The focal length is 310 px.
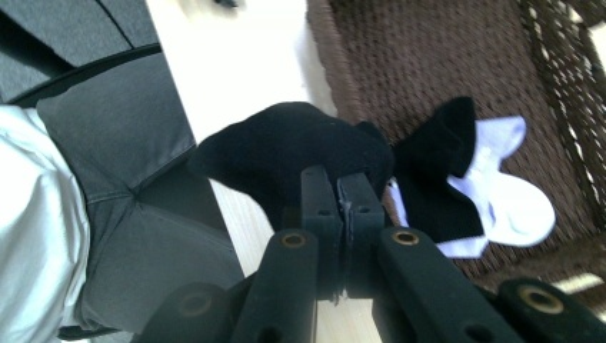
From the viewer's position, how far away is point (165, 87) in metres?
0.495

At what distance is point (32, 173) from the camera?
0.387 meters

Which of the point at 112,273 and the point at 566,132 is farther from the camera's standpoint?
the point at 112,273

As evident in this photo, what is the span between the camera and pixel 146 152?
1.682 feet

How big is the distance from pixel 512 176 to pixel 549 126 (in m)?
0.074

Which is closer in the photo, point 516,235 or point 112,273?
point 516,235

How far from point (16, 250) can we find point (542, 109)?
64.9cm

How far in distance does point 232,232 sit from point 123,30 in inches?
42.35

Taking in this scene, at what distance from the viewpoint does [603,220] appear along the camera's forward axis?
360mm

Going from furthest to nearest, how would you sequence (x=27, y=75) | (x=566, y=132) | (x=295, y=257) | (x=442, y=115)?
1. (x=27, y=75)
2. (x=566, y=132)
3. (x=442, y=115)
4. (x=295, y=257)

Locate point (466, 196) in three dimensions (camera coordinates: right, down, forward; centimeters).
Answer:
(18.5, 2.9, 34.8)

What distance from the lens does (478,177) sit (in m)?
0.358

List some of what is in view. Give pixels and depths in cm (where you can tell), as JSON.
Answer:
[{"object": "basket floor", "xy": [430, 65], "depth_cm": 37.4}, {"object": "black sock", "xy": [300, 152]}]

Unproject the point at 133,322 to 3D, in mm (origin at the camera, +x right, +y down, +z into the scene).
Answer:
(-250, 224, 456)

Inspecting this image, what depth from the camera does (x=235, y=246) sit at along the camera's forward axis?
38.9 cm

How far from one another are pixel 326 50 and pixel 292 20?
104 millimetres

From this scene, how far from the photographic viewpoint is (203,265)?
1.542 ft

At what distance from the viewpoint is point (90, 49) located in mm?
1098
